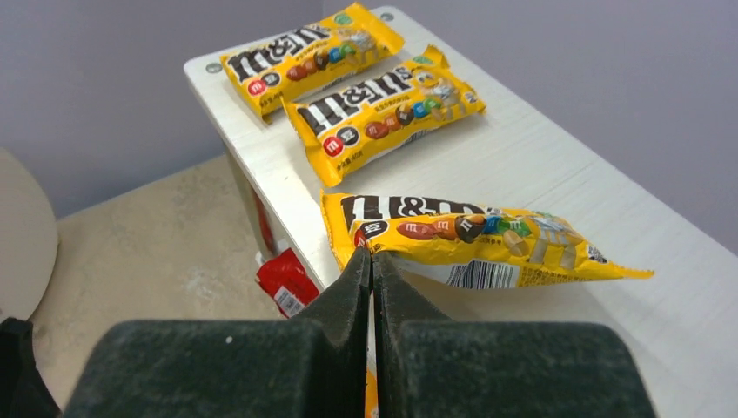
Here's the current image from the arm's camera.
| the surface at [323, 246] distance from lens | 19 centimetres |
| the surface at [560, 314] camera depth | 18 centimetres |
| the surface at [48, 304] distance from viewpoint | 52 centimetres |
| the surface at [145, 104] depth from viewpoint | 59 centimetres |
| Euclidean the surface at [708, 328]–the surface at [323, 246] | 19 centimetres |
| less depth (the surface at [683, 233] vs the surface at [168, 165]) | The surface at [683, 233] |
